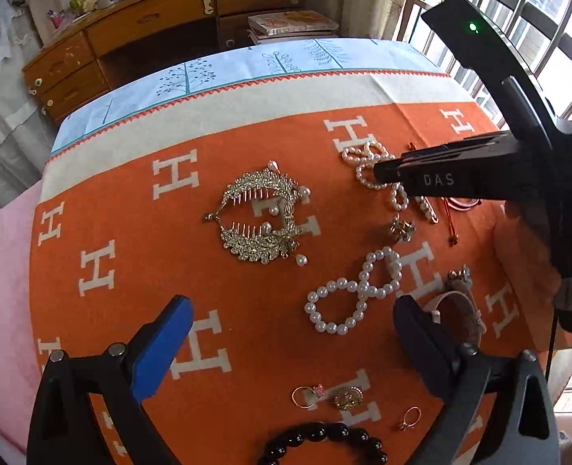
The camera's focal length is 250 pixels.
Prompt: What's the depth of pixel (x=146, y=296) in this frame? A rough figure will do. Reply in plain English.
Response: That's 16 cm.

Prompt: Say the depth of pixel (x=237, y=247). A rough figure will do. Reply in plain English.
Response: About 18 cm from the camera.

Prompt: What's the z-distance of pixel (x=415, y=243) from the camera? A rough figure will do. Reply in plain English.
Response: Its depth is about 18 cm.

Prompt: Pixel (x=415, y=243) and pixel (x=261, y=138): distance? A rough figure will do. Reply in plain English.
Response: I'd say 17 cm.

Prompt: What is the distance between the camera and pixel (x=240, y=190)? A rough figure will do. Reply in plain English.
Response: It's about 19 cm away.

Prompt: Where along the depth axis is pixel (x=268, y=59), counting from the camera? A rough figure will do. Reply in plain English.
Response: About 29 cm from the camera.

